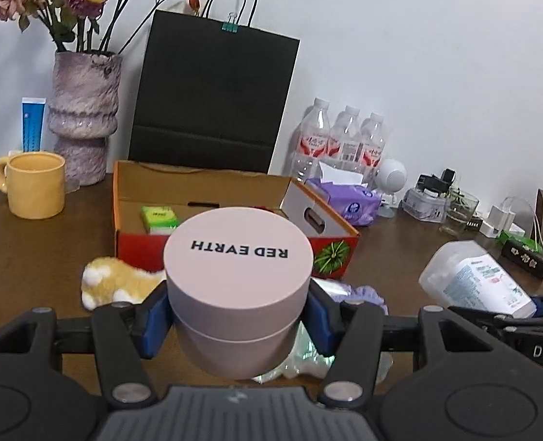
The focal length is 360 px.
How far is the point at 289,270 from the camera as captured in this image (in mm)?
120

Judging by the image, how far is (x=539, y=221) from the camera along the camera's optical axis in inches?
36.04

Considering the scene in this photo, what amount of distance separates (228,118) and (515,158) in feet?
3.249

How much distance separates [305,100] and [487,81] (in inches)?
22.78

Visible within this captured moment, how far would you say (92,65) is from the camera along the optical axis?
0.489 meters

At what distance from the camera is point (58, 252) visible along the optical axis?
15.91 inches

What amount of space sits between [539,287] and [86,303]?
2.940 ft

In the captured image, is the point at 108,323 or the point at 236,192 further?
the point at 236,192

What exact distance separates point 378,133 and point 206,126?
404 millimetres

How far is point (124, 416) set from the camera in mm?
52

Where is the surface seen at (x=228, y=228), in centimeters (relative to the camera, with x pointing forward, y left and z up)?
(13.3, 1.6, -0.3)

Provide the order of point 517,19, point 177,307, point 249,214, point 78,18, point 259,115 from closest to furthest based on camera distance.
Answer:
point 177,307, point 249,214, point 78,18, point 259,115, point 517,19

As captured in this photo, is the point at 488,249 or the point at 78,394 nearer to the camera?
the point at 78,394

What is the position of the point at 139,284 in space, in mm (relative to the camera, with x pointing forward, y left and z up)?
(314, 120, -60)

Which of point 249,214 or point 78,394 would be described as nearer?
point 78,394

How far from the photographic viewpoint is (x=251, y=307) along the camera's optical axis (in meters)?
0.107

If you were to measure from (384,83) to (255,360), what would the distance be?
794mm

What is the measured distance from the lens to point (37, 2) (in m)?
0.385

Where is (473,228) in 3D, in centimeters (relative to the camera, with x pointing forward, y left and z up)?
(92.0, -57.8, -3.2)

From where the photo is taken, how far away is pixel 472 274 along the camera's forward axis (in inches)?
8.68

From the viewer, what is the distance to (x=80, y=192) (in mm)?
568

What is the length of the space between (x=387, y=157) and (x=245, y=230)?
31.80 inches

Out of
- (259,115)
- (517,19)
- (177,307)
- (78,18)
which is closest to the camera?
(177,307)
